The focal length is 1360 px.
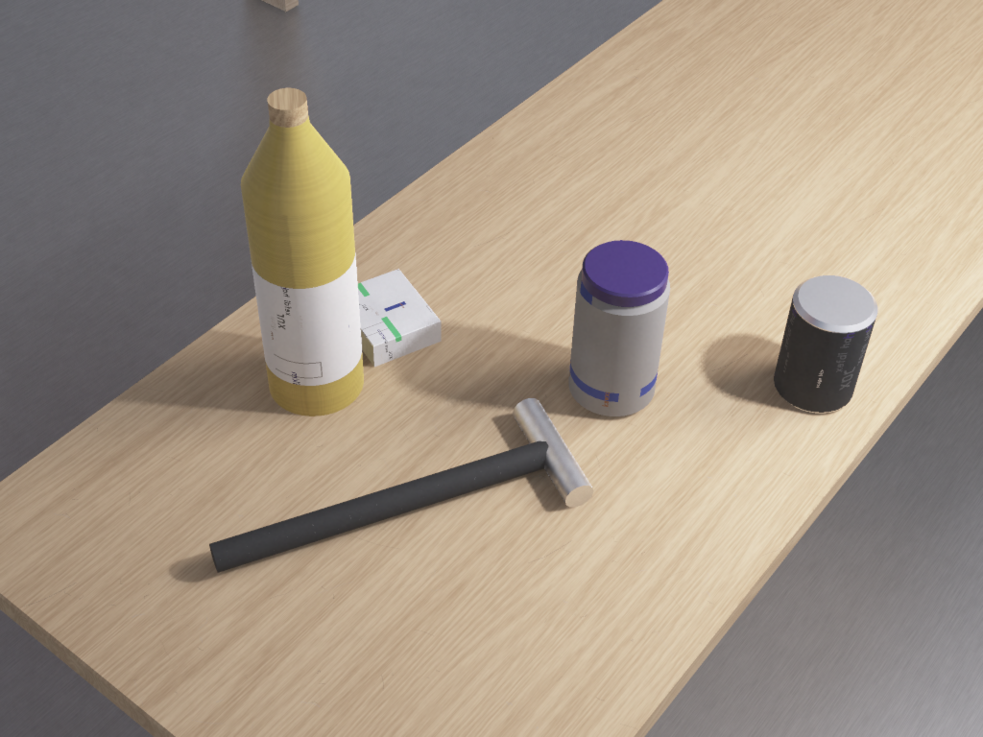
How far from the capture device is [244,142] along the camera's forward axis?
9.119 ft

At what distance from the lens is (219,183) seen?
105.56 inches

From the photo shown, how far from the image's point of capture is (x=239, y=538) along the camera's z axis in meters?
1.098

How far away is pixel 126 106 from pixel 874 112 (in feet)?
5.844

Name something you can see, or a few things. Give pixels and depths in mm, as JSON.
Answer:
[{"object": "bottle", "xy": [303, 262], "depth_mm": 1100}, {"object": "hammer", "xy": [420, 493], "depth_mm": 1139}]

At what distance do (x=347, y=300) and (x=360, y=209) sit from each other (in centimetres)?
150.3

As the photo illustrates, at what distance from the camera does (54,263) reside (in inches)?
98.58

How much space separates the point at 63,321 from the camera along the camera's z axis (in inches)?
94.25

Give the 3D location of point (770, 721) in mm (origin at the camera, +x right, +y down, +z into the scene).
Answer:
(383, 485, 1861)

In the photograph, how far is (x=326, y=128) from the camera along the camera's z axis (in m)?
2.820

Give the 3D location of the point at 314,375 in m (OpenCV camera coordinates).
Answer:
(-0.156, 0.006, 1.192)

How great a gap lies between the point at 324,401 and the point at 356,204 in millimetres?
1471

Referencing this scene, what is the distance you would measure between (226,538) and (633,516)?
341mm

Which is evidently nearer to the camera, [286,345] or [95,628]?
[95,628]

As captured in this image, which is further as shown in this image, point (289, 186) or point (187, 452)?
point (187, 452)

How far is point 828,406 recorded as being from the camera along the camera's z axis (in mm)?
1233

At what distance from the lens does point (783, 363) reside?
4.039 ft

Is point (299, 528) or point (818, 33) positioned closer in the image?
point (299, 528)
